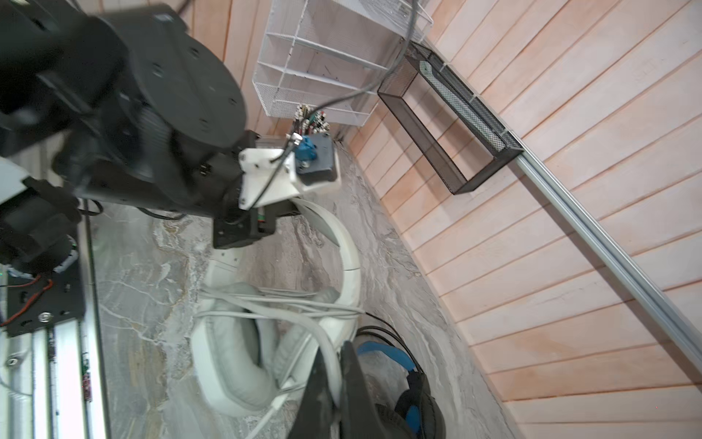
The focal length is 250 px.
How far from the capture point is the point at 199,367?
210 mm

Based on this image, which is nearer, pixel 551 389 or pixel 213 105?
pixel 213 105

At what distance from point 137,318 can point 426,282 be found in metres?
0.68

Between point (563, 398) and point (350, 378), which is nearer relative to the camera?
point (350, 378)

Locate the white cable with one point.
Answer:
(304, 321)

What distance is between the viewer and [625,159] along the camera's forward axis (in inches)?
17.66

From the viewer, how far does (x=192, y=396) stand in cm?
36.4

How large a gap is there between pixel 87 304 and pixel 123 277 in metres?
0.05

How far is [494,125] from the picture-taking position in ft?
1.80

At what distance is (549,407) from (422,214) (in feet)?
1.70

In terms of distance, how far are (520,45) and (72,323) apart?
3.086 ft

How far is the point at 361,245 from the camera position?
26.97 inches

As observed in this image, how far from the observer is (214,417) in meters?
0.36

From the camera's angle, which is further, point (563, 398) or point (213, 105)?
point (563, 398)

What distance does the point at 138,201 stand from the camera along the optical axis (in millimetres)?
175

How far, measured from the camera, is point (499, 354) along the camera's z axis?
2.111 feet

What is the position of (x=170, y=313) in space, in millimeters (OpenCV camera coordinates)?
(-267, 153, 405)

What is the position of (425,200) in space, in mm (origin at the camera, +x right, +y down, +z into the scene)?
(279, -40, 750)
